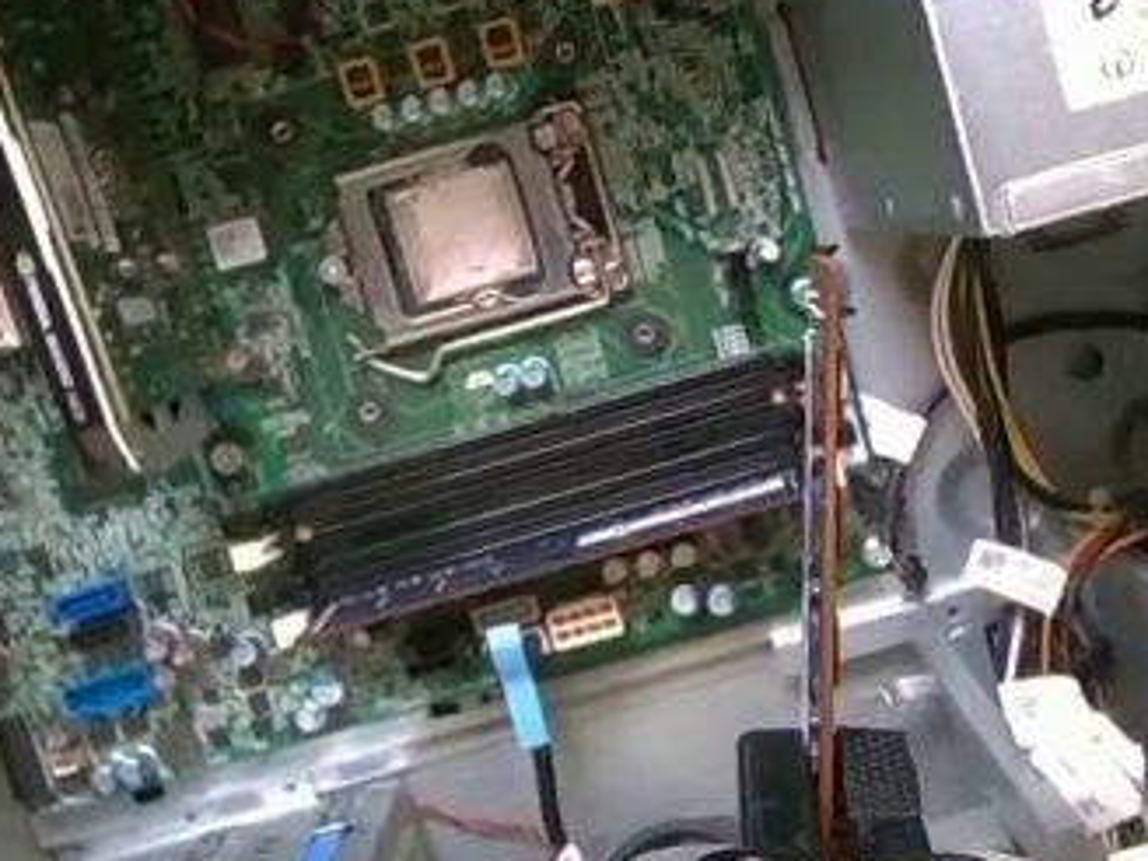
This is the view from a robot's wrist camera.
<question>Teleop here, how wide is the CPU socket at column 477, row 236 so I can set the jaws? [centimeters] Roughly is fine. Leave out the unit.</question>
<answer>7</answer>
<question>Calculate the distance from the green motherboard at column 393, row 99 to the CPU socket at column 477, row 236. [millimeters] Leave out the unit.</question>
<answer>41</answer>
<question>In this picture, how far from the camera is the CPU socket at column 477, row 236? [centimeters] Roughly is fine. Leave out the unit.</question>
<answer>35</answer>
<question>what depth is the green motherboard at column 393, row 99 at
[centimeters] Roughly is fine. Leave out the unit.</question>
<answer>35</answer>
